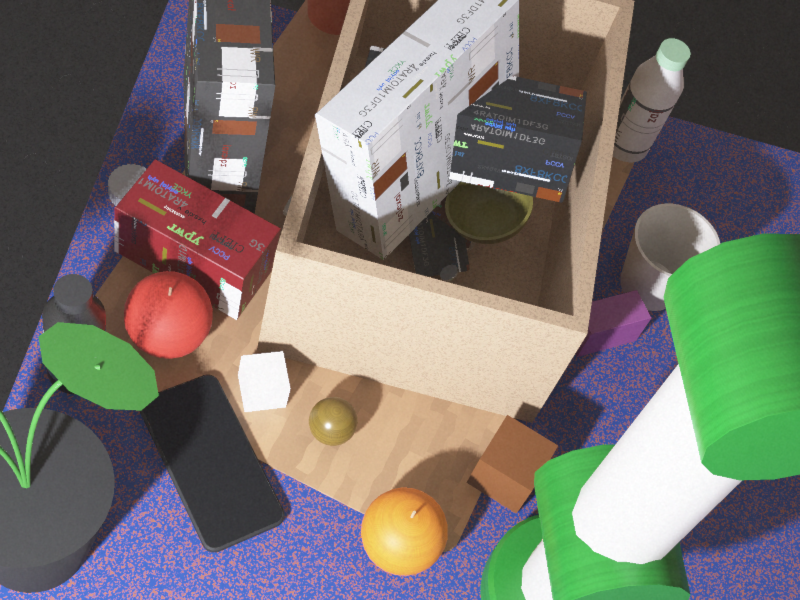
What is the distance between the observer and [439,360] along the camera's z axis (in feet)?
3.88

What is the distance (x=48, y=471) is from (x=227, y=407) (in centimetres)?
20.6

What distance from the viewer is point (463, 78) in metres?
1.16

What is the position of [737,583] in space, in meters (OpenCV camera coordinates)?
(0.299, 0.251, 1.204)

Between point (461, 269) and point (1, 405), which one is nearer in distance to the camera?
point (461, 269)

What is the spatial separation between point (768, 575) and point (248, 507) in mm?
467

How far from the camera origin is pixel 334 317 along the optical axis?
3.797ft

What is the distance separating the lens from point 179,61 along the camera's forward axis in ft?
4.54

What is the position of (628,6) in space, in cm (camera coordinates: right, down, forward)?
(21.8, -28.0, 129.8)

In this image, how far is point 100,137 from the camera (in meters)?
2.08

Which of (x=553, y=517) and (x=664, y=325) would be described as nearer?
(x=553, y=517)

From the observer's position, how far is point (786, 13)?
8.164 ft

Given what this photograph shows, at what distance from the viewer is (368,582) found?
114.3cm

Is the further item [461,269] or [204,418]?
[461,269]

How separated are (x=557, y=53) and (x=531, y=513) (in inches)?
18.37

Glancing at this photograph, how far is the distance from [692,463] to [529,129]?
1.405 ft

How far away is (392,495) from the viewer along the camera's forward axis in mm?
1121
